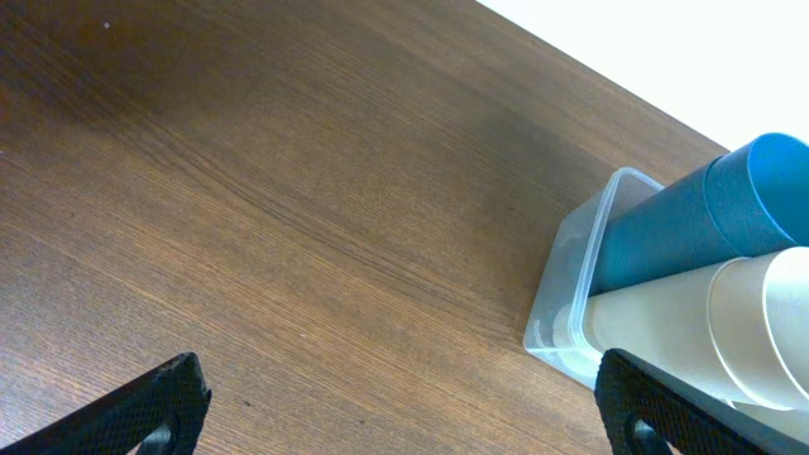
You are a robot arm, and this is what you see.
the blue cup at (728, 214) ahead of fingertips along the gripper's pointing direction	173 millimeters
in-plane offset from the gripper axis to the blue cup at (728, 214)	right: 213 millimeters, down: 37 millimeters
